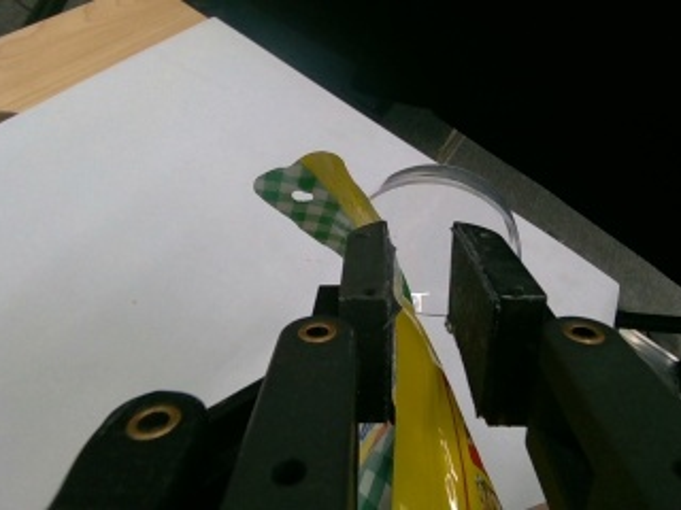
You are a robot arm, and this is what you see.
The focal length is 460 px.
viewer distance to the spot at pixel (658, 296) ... 146 cm
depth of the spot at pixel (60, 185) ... 34 cm
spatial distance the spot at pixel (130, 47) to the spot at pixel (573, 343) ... 50 cm
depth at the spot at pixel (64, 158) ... 35 cm
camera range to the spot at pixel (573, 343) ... 7 cm
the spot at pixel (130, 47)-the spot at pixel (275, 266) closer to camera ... The spot at pixel (275, 266)
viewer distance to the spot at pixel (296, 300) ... 34 cm
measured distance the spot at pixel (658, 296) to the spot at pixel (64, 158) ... 169 cm
